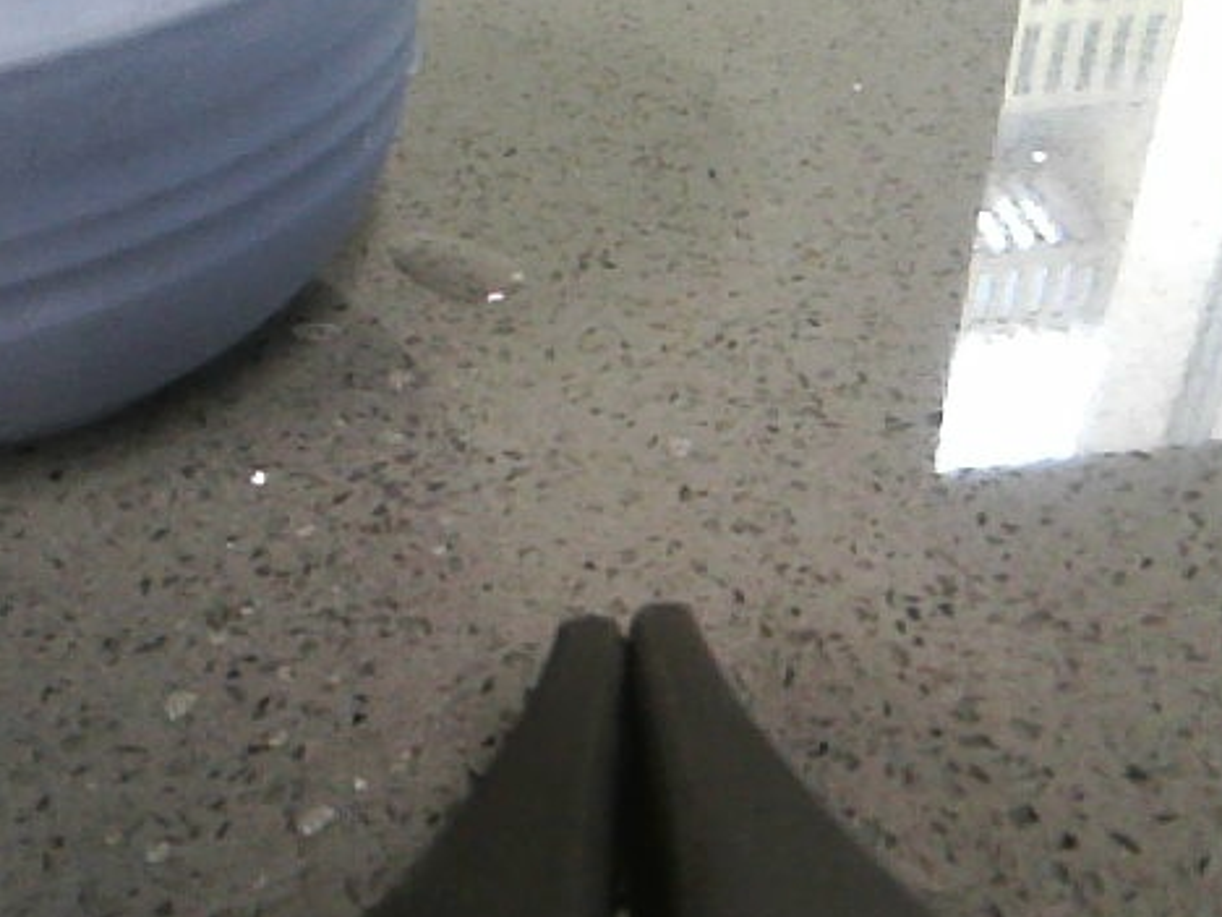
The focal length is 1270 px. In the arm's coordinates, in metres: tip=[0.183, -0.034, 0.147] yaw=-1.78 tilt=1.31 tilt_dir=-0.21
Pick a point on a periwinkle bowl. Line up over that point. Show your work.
Periwinkle bowl: pixel (53, 103)
Where the gripper would land: (653, 901)
Gap right in the image ≈ -0.051 m
Gap up in the image ≈ 0.035 m
Image right, in the arm's axes = (cos(yaw), sin(yaw)) = (cos(-1.78), sin(-1.78)) = (-0.208, -0.978)
Image up, in the arm's axes = (-sin(yaw), cos(yaw)) = (0.978, -0.208)
Move = gap right × image right + gap up × image up = -0.051 × (-0.208, -0.978) + 0.035 × (0.978, -0.208) = (0.045, 0.043) m
Goal = tip + move = (0.183, -0.034) + (0.045, 0.043) = (0.228, 0.009) m
Length of the move = √(0.045² + 0.043²) = 0.062 m
Lined up already (within 0.02 m)? 0.062 ≥ 0.02, so no
